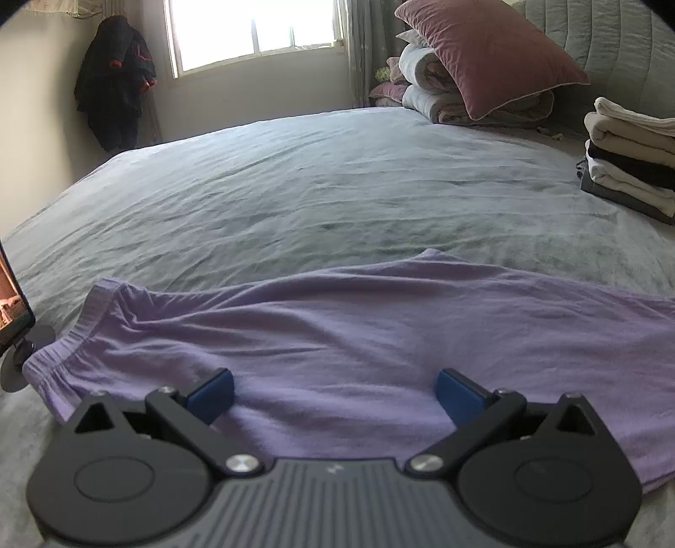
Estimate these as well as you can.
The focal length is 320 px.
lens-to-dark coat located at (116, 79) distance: 139.4 centimeters
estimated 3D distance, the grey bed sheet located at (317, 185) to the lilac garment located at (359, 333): 28.4 centimeters
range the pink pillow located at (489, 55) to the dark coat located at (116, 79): 227.6 centimeters
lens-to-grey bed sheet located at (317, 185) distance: 39.8 centimeters
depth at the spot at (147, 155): 108.4 centimeters
